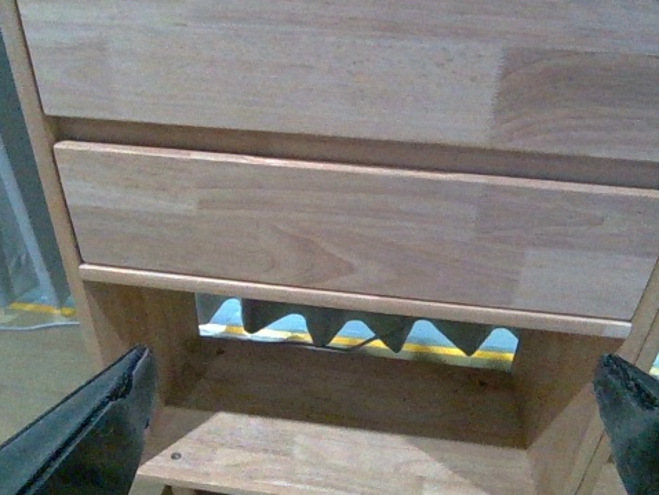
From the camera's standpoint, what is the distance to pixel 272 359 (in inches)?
38.32

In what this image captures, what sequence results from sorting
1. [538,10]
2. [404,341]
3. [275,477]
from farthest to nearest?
1. [404,341]
2. [275,477]
3. [538,10]

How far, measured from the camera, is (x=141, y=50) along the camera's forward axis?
1.434ft

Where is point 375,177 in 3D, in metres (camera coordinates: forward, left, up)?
(0.464, -0.039, 0.059)

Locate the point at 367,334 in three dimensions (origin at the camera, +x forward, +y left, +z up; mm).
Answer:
(1133, -78, -179)

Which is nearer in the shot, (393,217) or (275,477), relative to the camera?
(393,217)

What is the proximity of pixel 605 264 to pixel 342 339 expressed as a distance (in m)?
0.73

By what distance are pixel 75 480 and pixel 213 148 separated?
432 millimetres

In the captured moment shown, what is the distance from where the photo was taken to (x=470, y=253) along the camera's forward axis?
49.0cm

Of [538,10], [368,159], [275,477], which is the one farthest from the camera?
[275,477]

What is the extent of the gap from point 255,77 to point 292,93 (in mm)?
31

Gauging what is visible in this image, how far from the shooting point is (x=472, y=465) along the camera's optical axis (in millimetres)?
785

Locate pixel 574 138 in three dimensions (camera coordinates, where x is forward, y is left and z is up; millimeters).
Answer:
(425, -189, 84)

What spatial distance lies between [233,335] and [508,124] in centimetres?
81.3

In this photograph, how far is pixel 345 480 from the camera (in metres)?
0.76

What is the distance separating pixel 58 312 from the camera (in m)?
1.24

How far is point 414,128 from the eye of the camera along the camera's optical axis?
17.27 inches

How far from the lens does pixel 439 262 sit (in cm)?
50.1

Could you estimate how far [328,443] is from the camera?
816 millimetres

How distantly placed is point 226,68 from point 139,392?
0.38m

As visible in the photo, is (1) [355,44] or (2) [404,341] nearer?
(1) [355,44]

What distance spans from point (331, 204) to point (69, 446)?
0.42 meters

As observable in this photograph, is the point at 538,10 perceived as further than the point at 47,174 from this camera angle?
No
